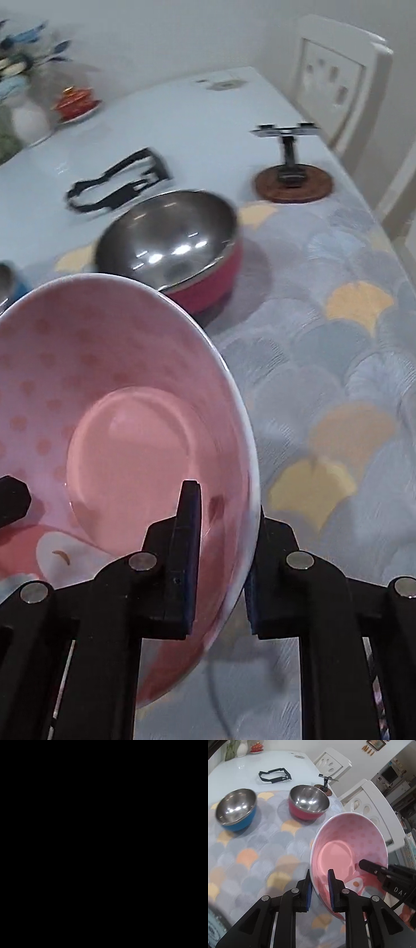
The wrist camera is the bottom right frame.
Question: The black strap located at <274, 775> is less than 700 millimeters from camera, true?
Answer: yep

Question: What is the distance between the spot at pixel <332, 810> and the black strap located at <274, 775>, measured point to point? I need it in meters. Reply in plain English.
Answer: The 3D distance between the spot at pixel <332, 810> and the black strap located at <274, 775> comes to 0.316 meters.

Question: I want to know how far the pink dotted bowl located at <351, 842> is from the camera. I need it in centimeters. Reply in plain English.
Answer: The camera sees the pink dotted bowl located at <351, 842> at a depth of 16.9 centimeters.

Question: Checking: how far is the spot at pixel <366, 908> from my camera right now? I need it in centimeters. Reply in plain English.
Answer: The spot at pixel <366, 908> appears at a camera distance of 5.7 centimeters.

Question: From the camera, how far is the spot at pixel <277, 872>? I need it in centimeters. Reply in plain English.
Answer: Measured from the camera, the spot at pixel <277, 872> is 20.6 centimeters away.

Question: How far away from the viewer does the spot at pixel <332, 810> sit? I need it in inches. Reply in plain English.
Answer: Looking through the camera, the spot at pixel <332, 810> is about 13.8 inches away.

